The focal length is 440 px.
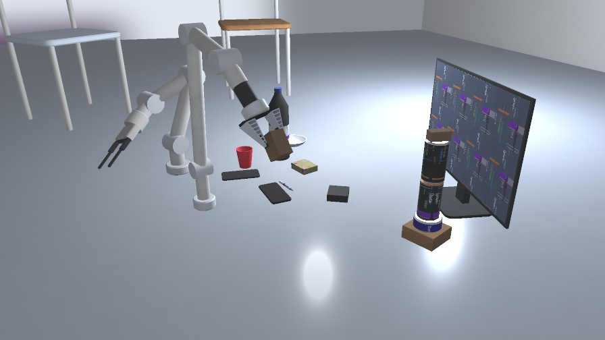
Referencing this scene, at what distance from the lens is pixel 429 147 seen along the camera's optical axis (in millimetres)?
1220

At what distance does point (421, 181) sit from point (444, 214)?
26.7cm

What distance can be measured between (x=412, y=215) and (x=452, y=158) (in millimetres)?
270

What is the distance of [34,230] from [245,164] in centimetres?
78.5

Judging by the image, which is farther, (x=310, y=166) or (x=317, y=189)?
(x=310, y=166)

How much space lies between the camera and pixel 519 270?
3.991 feet

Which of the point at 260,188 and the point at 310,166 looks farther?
the point at 310,166

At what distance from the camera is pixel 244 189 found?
5.504 ft

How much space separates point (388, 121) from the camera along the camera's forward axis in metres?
2.441

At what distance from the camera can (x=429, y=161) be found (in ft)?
4.051

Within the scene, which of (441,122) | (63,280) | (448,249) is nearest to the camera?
(63,280)

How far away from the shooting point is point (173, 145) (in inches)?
68.67

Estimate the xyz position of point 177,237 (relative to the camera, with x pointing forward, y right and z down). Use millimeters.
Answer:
(1378, -387, 209)

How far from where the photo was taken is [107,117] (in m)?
2.548

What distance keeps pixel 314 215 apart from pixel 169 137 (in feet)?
2.277

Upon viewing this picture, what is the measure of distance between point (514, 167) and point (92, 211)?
4.435 ft

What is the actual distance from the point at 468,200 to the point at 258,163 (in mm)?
860

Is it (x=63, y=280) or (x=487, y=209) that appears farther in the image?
(x=487, y=209)

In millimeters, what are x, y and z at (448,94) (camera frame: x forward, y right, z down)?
(1590, 522, -270)

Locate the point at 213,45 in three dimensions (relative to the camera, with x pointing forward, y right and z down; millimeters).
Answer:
(1130, -228, -317)

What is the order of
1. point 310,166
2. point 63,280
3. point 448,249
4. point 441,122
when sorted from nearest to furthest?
point 63,280 < point 448,249 < point 441,122 < point 310,166

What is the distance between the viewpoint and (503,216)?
4.183 ft

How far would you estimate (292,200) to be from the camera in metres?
1.596
